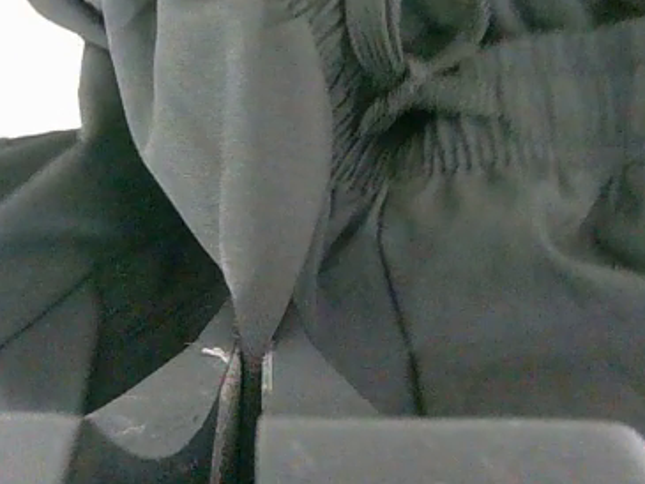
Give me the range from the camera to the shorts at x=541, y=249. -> 7.2 in.
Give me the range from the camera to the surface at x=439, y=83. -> 7.5 in.
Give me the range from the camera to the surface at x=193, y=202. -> 5.7 in.
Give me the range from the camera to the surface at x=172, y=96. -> 5.8 in.
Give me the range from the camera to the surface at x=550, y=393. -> 6.7 in.
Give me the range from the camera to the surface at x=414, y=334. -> 7.0 in.
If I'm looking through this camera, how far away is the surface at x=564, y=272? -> 7.0 in.
